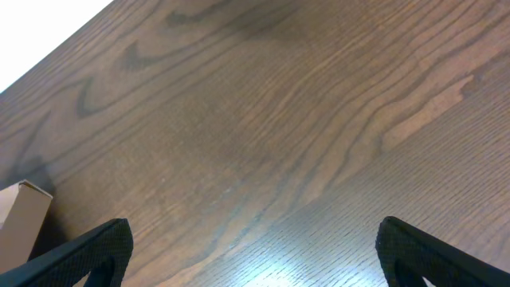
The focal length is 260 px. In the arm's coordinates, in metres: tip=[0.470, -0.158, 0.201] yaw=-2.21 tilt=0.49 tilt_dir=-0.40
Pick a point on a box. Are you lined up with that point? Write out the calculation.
Box: pixel (25, 200)
Spot straight below the gripper: (276, 181)
Error right in the picture ≈ -0.290 m
Error up in the picture ≈ -0.024 m
Picture right, in the arm's axes = (cos(yaw), sin(yaw)) = (cos(-2.21), sin(-2.21)) = (-0.597, -0.803)
Picture up, in the arm's axes = (-sin(yaw), cos(yaw)) = (0.803, -0.597)
Move = error right × picture right + error up × picture up = -0.290 × (-0.597, -0.803) + (-0.024) × (0.803, -0.597) = (0.154, 0.247) m
New position = tip + move = (0.470, -0.158) + (0.154, 0.247) = (0.624, 0.089) m
Length of the move = √(0.154² + 0.247²) = 0.291 m
Lined up (within 0.02 m)? 0.291 ≥ 0.02, so no
